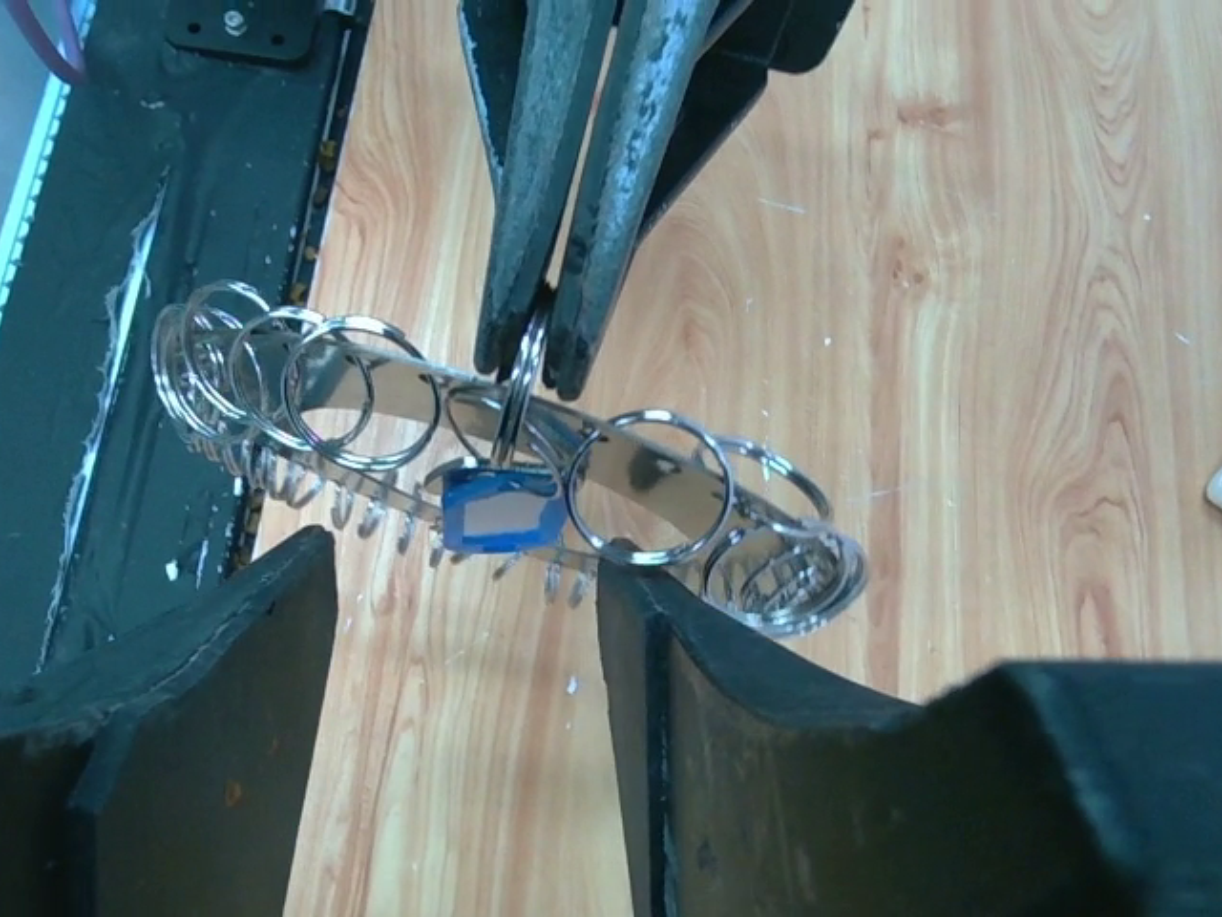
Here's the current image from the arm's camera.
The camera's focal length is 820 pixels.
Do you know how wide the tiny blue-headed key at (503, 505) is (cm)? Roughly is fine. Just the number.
2
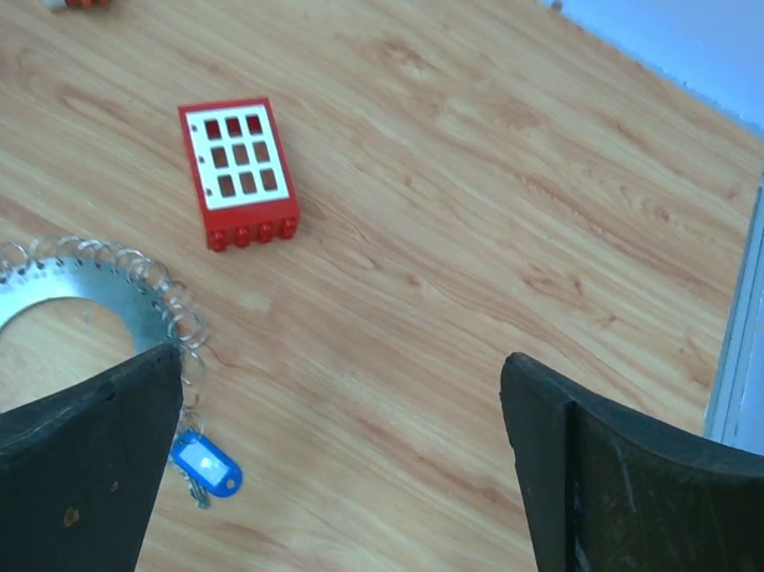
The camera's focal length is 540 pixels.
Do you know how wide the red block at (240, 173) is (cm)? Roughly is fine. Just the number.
6
